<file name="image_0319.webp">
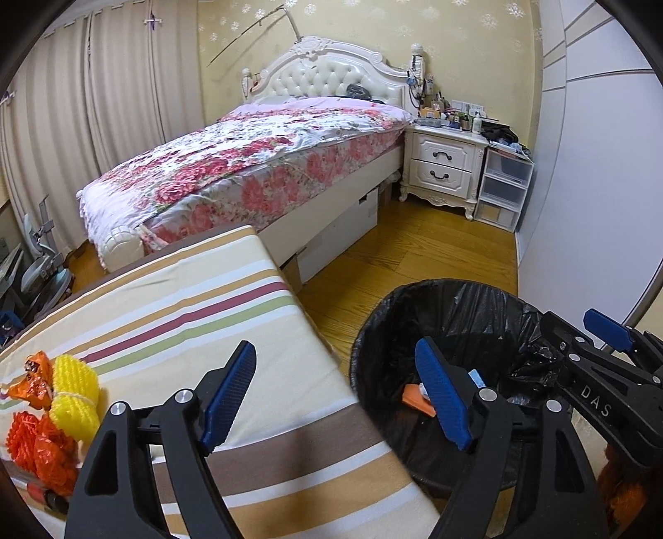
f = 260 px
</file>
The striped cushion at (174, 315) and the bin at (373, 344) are 0.207 meters apart.
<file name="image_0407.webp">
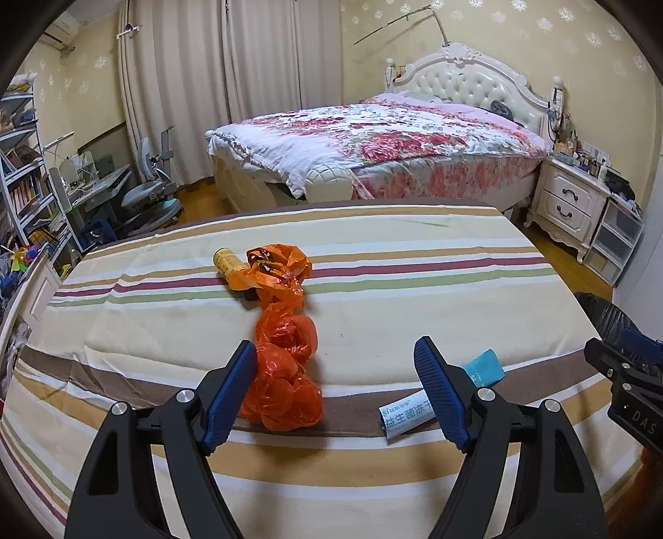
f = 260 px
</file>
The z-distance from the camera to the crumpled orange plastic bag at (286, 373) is 0.114 meters.
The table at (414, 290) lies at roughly 0.210 meters from the camera.
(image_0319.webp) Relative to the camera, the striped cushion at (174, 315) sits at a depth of 0.198 meters.
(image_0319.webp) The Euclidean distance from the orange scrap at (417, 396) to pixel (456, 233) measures 1.333 meters.
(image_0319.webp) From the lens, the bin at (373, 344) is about 0.272 meters away.
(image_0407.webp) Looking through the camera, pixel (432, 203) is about 0.330 meters away.
